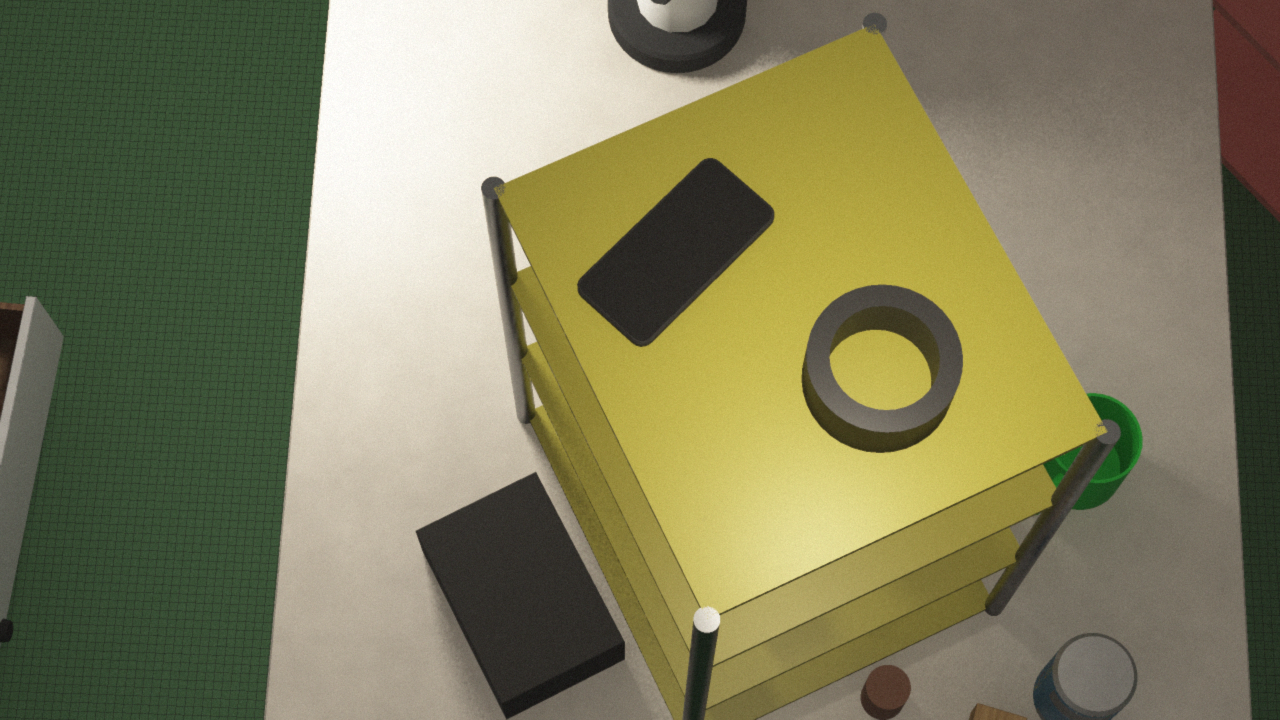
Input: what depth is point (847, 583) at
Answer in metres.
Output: 1.73 m.
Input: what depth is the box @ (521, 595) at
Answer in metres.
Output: 2.02 m.
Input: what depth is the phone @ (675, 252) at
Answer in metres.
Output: 1.62 m.
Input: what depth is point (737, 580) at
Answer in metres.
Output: 1.55 m.
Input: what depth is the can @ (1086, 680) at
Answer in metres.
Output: 1.96 m.
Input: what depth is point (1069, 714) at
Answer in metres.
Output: 1.98 m.
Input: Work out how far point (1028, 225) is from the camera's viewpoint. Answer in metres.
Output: 2.22 m.
